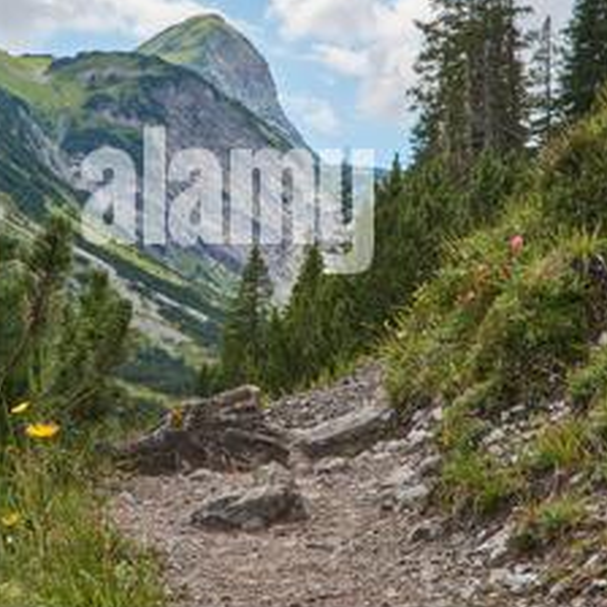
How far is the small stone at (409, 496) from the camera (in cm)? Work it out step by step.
Endpoints: (394, 496), (429, 496)
Real span: about 26.1 cm
Span in the image = 429 - 394 = 35 px
Focal length: about 990 px
Distance = focal length * real span / span in the image = 990 * 26.1 / 35 = 738.3 cm
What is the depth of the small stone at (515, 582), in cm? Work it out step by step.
Endpoints: (490, 579), (540, 584)
Real span: about 27.2 cm
Span in the image = sqrt((540 - 490)^2 + (584 - 579)^2) = 50 px
Distance = focal length * real span / span in the image = 990 * 27.2 / 50 = 538.6 cm
